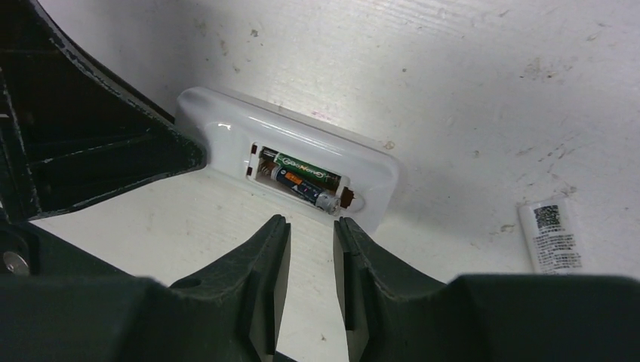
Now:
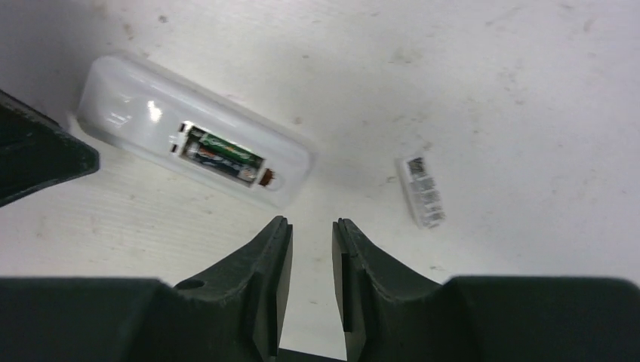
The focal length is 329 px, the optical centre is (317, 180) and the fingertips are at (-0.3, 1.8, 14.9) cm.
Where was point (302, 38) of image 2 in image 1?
[402, 47]
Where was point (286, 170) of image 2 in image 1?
[368, 188]
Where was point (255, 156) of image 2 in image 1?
[331, 174]
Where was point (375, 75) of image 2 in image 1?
[497, 93]
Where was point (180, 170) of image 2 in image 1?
[258, 192]
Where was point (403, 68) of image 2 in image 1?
[540, 84]
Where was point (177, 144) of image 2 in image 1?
[252, 166]
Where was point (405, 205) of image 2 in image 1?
[525, 263]
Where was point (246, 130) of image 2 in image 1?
[321, 144]
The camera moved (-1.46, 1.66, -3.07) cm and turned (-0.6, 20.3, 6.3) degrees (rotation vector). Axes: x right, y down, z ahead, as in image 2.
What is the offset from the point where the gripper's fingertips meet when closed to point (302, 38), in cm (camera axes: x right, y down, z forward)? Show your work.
In image 1: (402, 47)
Lens distortion: small
With the camera's turn undone = (402, 47) rotated by (0.6, -20.3, -6.3) degrees = (269, 44)
Disparity in x = 269 − 302 = -33 px
Pixels from centre = 269 − 317 = -48 px
Depth = (focal length × move right − pixels from centre × move ahead) / disparity = (329 × (-1.46) − (-48) × (-3.07)) / (-33) = (-480.34 − 147.36) / (-33) = -627.7 / (-33) = 19.0 cm
Right of the camera = (x − centre x) × depth / focal length = (302 − 317) × 19.0 / 329 = -0.9 cm
Down from the camera = (y − centre y) × depth / focal length = (38 − 180) × 19.0 / 329 = -8.2 cm
From the fingertips = (right, down, depth) − fingertips = (-0.9, -8.2, 19.0) − (-0.3, 1.8, 14.9) = (-0.6, -10.0, 4.1) cm
Would closing now pinch that exact spot? no
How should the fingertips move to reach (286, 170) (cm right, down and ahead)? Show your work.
In image 1: (368, 188)
Lens distortion: small
With the camera's turn undone = (368, 188) rotated by (0.6, -20.3, -6.3) degrees = (251, 185)
Disparity in x = 251 − 286 = -35 px
Pixels from centre = 251 − 317 = -66 px
Depth = (focal length × move right − pixels from centre × move ahead) / disparity = (329 × (-1.46) − (-66) × (-3.07)) / (-35) = (-480.34 − 202.62) / (-35) = -682.96 / (-35) = 19.5 cm
Right of the camera = (x − centre x) × depth / focal length = (286 − 317) × 19.5 / 329 = -1.8 cm
Down from the camera = (y − centre y) × depth / focal length = (170 − 180) × 19.5 / 329 = -0.6 cm
From the fingertips = (right, down, depth) − fingertips = (-1.8, -0.6, 19.5) − (-0.3, 1.8, 14.9) = (-1.5, -2.4, 4.6) cm
Would closing now pinch that exact spot? no
